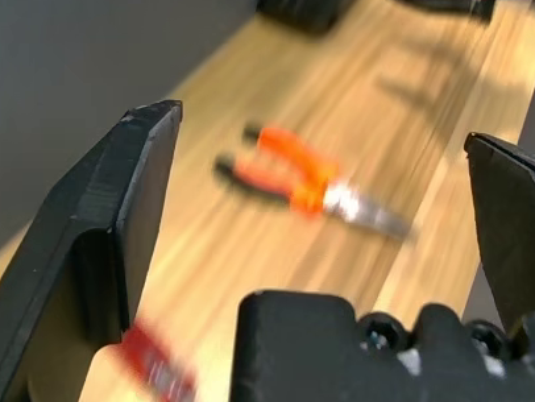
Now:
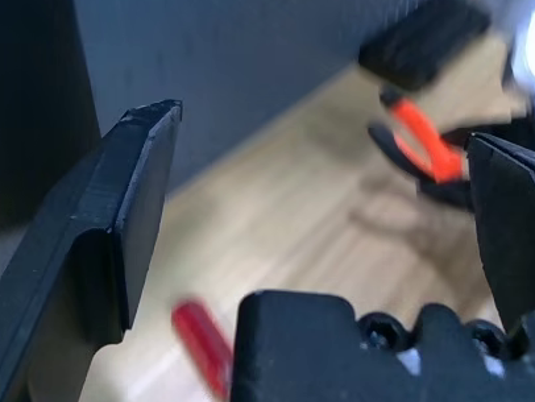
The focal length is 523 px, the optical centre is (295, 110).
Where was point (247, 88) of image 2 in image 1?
[130, 60]
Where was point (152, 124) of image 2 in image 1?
on the gripper
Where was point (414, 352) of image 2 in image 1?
on the gripper
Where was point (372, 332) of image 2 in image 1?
on the gripper
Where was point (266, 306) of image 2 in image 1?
on the gripper
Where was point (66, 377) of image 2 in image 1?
on the gripper
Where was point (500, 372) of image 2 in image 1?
on the gripper
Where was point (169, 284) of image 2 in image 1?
hidden
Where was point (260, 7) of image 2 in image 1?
out of view
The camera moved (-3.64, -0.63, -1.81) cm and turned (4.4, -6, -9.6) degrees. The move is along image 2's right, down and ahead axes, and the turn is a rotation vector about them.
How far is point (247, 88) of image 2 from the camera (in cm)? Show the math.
Same point in image 1: (130, 60)
Lens distortion: small
Without the rotation = (130, 60) rotated by (-4.4, 6, 9.6) degrees = (196, 80)
Disparity in x = 196 − 247 = -51 px
Pixels from centre = 196 − 295 = -99 px
Depth = (focal length × move right − pixels from centre × move ahead) ÷ disparity = (523 × (-3.64) − (-99) × (-1.81)) ÷ (-51) = (-1903.72 − 179.19) ÷ (-51) = -2082.91 ÷ (-51) = 40.8 cm
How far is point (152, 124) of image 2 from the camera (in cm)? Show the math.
Same point in image 1: it moves with the camera, so can't triangulate
Depth ≈ 10.5 cm
